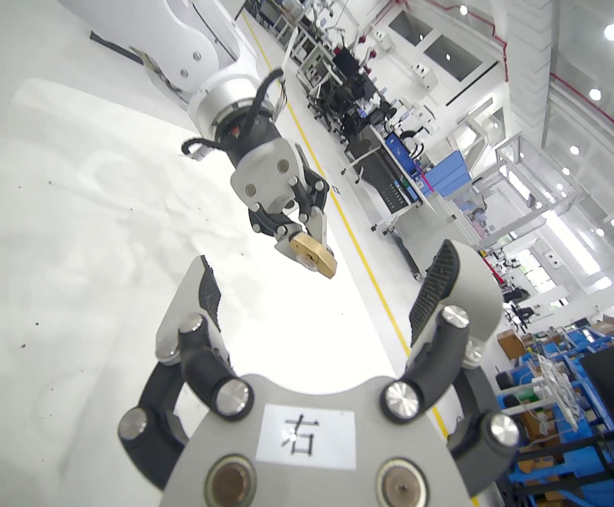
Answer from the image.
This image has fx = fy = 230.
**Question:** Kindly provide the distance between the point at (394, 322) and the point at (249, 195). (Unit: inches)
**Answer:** roughly 88.2 inches

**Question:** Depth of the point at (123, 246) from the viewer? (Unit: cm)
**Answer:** roughly 26.4 centimetres

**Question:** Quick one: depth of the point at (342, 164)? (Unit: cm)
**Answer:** roughly 400.0 centimetres

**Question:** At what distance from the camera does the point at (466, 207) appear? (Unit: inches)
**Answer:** roughly 121.6 inches

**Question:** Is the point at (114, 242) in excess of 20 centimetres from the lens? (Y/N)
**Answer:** Y

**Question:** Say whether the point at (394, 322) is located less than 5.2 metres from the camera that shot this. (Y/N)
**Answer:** Y

